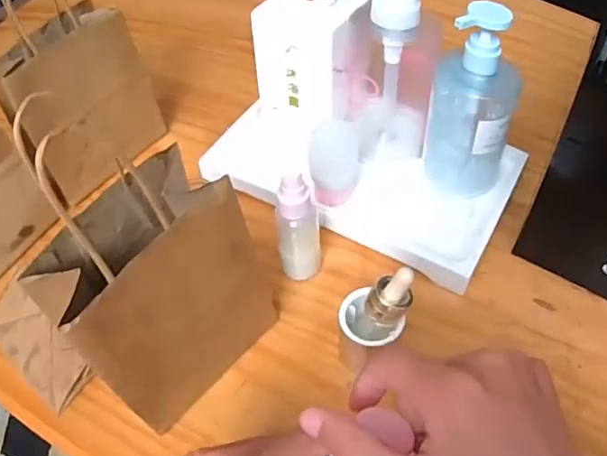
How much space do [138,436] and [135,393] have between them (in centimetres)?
6.5

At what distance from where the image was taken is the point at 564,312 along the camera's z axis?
0.403 meters

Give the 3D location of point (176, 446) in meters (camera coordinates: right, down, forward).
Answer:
(-0.090, 0.148, 0.354)

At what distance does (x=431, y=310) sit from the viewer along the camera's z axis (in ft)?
1.380

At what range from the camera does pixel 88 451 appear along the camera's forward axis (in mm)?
354

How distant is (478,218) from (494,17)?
168mm

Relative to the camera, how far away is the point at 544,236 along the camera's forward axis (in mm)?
493

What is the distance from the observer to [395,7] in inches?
15.16

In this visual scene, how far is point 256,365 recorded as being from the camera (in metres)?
0.387

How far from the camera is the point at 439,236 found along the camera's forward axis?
42.8 centimetres

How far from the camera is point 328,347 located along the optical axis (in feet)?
1.277

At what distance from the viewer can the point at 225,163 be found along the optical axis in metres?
0.476

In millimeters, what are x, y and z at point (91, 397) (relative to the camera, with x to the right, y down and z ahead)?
(-159, 120, 376)

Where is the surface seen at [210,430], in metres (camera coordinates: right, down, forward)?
(-0.066, 0.139, 0.362)
